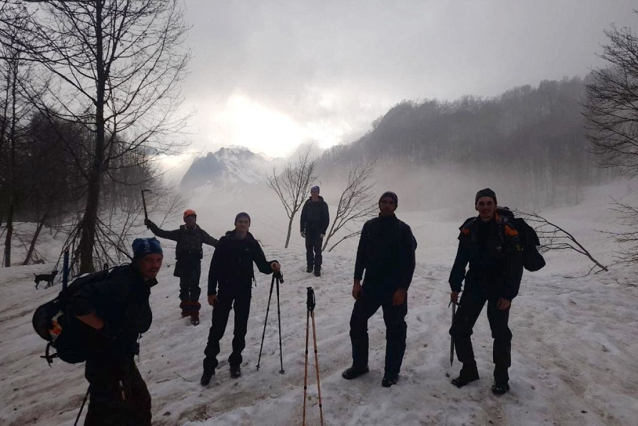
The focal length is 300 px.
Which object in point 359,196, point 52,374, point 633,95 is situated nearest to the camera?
point 52,374

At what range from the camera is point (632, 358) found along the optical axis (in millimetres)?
4426

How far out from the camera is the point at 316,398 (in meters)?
3.61

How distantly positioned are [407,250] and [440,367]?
1782 millimetres

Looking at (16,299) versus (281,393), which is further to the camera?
(16,299)

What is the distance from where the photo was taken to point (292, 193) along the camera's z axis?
20.8 m

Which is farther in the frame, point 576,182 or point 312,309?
point 576,182

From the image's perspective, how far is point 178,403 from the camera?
3.68 meters

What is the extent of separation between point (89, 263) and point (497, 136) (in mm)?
79651

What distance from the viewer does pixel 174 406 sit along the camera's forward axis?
3637 mm

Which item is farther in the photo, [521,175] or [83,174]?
[521,175]

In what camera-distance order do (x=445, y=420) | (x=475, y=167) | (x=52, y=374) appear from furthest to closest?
(x=475, y=167) → (x=52, y=374) → (x=445, y=420)

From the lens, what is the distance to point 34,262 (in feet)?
66.5

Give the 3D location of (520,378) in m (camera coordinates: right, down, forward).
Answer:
(2.61, 2.14, 3.83)

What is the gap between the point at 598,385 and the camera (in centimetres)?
375

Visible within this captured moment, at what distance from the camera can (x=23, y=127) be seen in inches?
512

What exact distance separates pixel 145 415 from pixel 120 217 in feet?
126

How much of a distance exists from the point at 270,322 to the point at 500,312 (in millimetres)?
4039

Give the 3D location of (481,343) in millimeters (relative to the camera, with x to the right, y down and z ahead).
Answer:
(2641, 2122, 4812)

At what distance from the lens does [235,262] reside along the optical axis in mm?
4340

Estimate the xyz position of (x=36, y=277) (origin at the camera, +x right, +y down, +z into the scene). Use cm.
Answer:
(-943, 216, 990)

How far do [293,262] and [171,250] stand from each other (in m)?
7.92

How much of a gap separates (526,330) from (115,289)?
6376 mm
